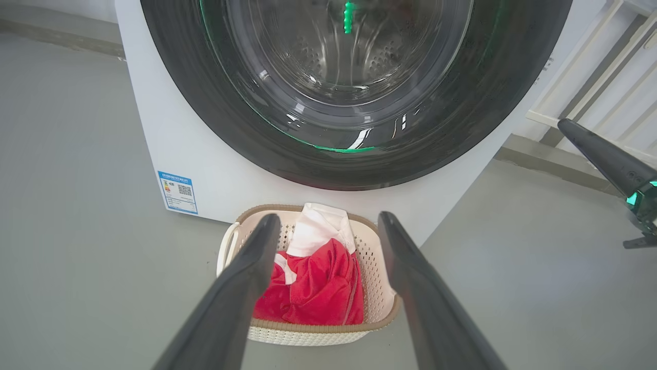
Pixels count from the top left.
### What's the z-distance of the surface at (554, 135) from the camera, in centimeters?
It's 129.3 centimeters away.

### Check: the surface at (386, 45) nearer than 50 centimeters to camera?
yes

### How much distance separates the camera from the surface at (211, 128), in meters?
It's about 0.375 meters away.

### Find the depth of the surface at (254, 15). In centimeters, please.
33.8 centimeters, roughly.

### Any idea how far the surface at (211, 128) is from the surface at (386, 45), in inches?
They're about 11.0 inches apart.

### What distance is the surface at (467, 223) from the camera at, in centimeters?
Approximately 78.6 centimeters.

